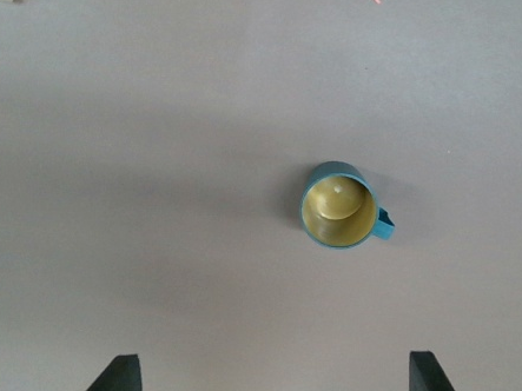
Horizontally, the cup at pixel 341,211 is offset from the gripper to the right.
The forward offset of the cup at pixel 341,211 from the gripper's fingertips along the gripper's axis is 391 millimeters.
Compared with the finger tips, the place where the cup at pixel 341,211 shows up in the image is higher.
